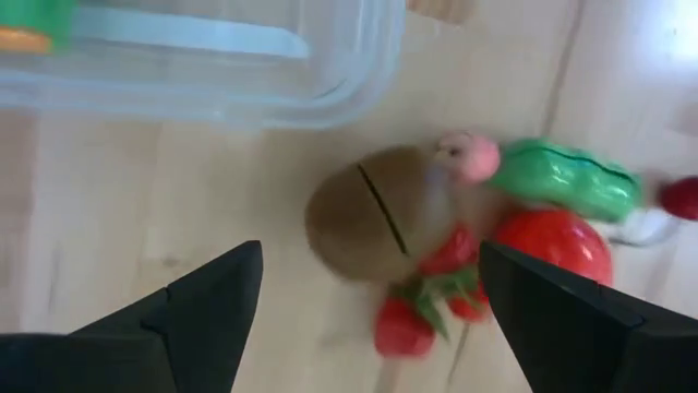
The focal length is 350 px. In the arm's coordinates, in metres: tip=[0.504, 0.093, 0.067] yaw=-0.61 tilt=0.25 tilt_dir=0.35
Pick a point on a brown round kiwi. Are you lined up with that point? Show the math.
Brown round kiwi: at (375, 218)
Spot straight below the gripper: (363, 231)
Error right in the image ~ 0.005 m
Error up in the image ~ 0.005 m
Image right, in the arm's axes = (cos(yaw), sin(yaw)) = (cos(-0.61), sin(-0.61)) = (0.820, -0.573)
Image up, in the arm's axes = (-sin(yaw), cos(yaw)) = (0.573, 0.820)
Move = error right * image right + error up * image up = 0.005 * (0.820, -0.573) + 0.005 * (0.573, 0.820) = (0.007, 0.001) m
Target = tip + move = (0.504, 0.093) + (0.007, 0.001) = (0.511, 0.094) m
Distance to move = sqrt(0.007**2 + 0.001**2) = 0.007 m
Lined up (within 0.02 m)? 0.007 < 0.02, so yes
